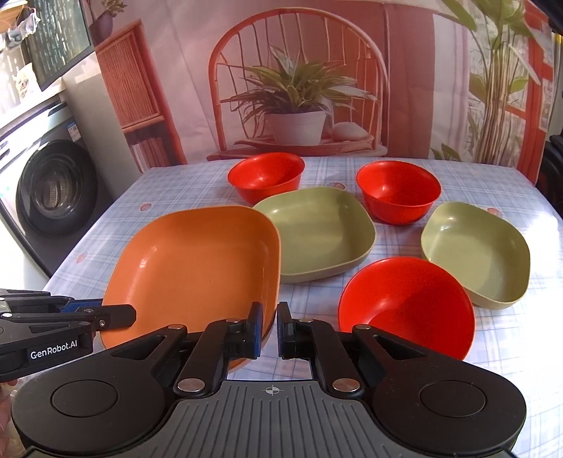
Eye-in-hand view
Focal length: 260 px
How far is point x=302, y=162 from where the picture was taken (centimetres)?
Looks like 38.4 centimetres.
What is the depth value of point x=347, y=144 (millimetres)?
It's about 583 millimetres away.
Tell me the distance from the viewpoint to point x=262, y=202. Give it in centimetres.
The camera is 35.0 centimetres from point x=262, y=202.
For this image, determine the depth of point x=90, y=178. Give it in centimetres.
That's 114.5 centimetres.
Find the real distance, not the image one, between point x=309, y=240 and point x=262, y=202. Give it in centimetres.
They're about 8.2 centimetres apart.
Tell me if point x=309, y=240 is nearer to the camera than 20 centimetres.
no
